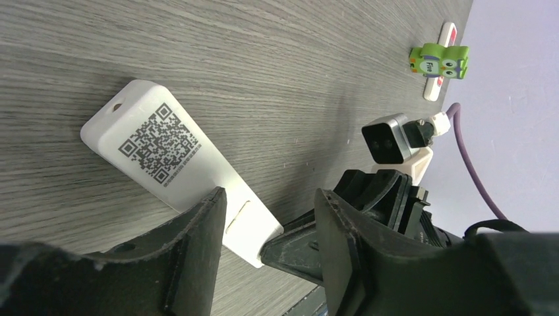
(1) What's the distance from my viewpoint to the QR label located at x=161, y=146? Answer in cm. No need to be exact. Say it as you would aloud.
Solution: eleven centimetres
(2) Lateral offset direction of the QR label located at x=161, y=146 relative to the TCP: left or right?
Solution: left
